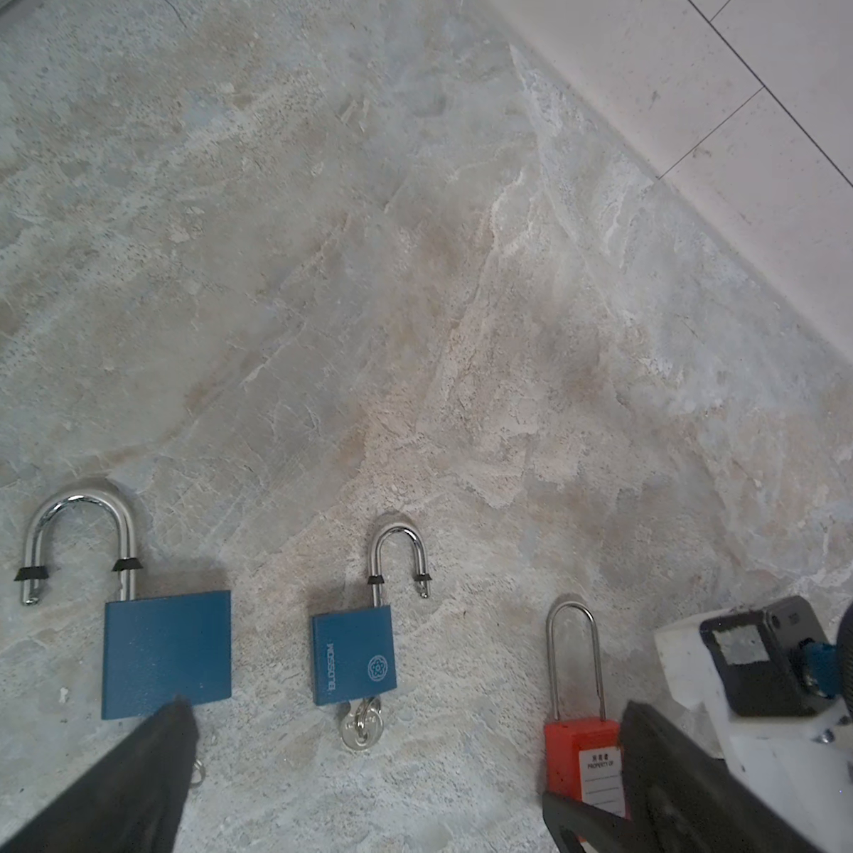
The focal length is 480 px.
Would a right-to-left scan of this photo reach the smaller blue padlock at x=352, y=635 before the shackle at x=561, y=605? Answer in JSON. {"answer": "no"}
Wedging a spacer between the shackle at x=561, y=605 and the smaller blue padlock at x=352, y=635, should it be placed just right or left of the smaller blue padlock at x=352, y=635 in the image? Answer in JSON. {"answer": "right"}
